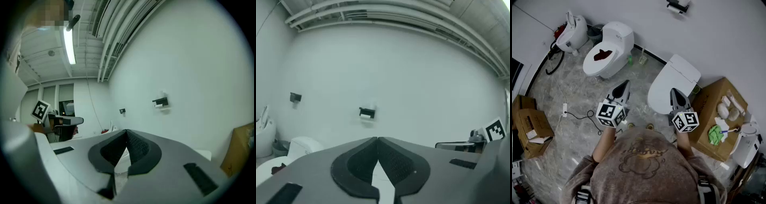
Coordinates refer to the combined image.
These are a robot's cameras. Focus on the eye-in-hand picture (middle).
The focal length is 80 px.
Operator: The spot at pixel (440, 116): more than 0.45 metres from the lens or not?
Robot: Yes.
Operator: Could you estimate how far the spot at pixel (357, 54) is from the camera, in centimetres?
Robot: Roughly 98.7 centimetres.
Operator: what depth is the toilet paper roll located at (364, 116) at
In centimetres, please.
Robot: Roughly 84.0 centimetres.
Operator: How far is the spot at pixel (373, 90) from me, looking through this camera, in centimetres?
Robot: Roughly 96.6 centimetres.
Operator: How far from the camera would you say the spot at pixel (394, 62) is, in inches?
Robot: Roughly 40.2 inches.
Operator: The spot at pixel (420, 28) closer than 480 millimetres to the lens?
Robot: No.
